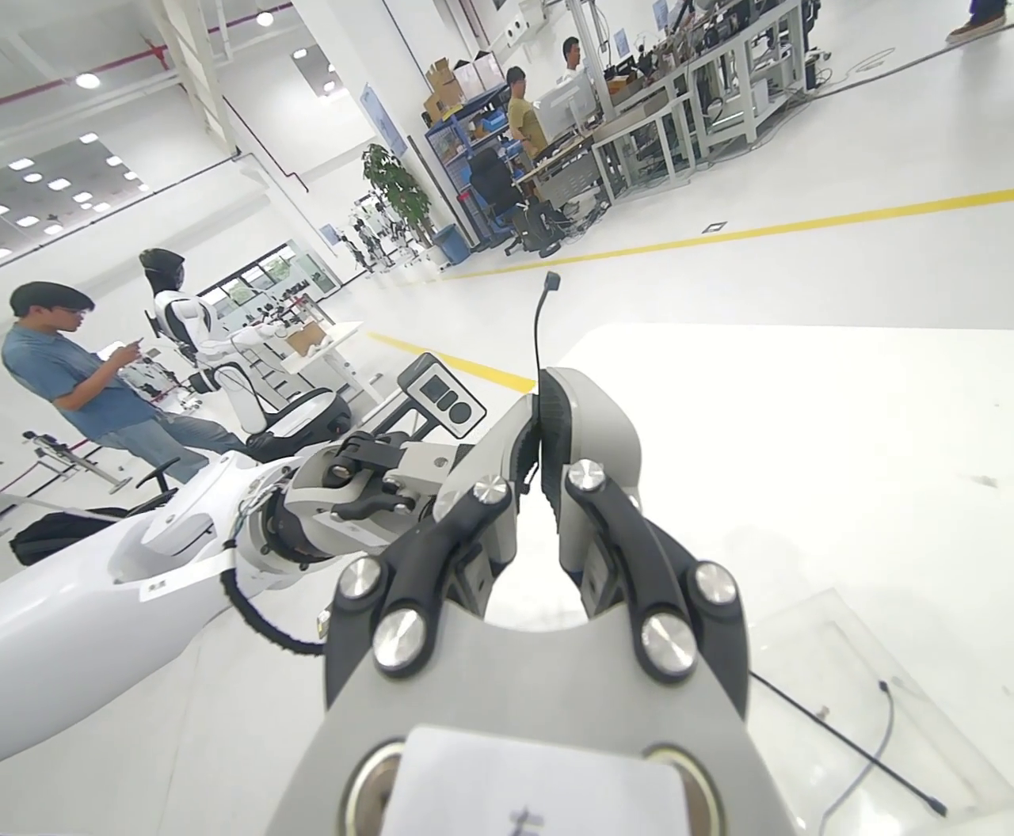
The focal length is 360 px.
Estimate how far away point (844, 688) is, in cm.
21.6
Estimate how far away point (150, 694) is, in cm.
157.1
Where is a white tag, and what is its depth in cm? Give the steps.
Position in the image: (459, 782)
Endpoints: (396, 781), (680, 781)
Span in pixels = 680 - 396 = 284 px
Actual span: about 3.5 cm
Depth = focal length * actual span / span in pixels = 360 * 3.5 / 284 = 4.4 cm
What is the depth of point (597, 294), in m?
2.481
